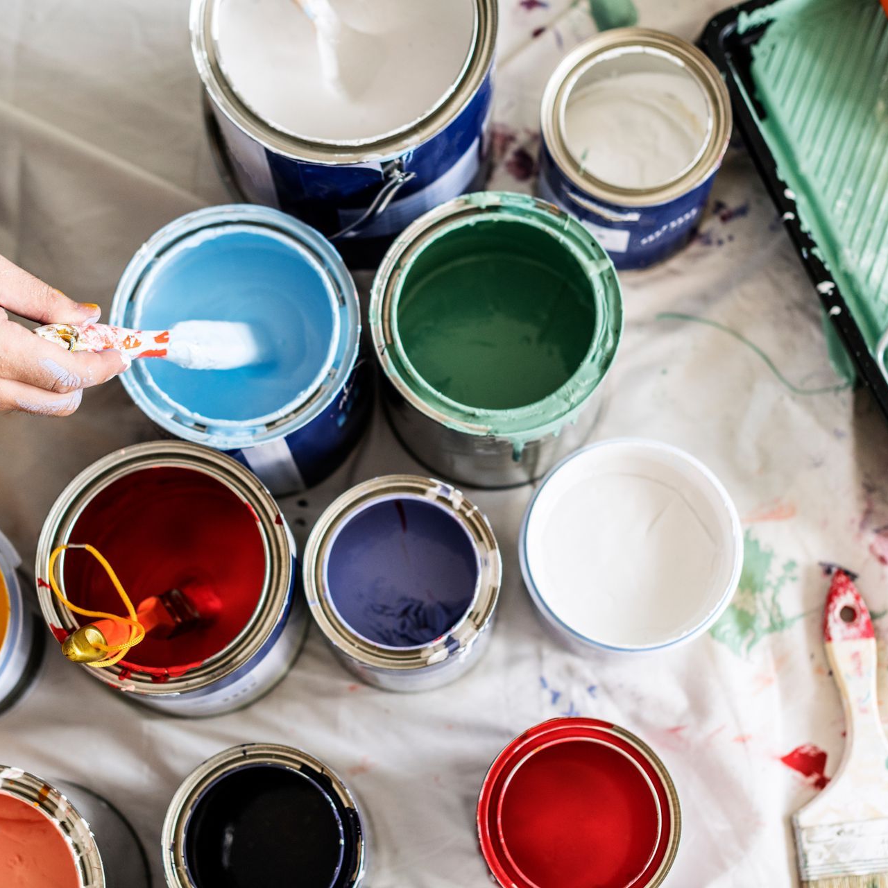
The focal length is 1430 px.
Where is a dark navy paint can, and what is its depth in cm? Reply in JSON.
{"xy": [651, 87], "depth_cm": 88.7}
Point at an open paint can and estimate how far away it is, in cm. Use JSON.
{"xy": [494, 336], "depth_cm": 84.5}
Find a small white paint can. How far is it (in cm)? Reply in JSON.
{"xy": [630, 547], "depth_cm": 82.9}
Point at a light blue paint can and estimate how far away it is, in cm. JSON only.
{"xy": [283, 312], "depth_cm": 82.8}
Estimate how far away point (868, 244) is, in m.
0.845
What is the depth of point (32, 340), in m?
0.679
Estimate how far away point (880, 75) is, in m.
0.858
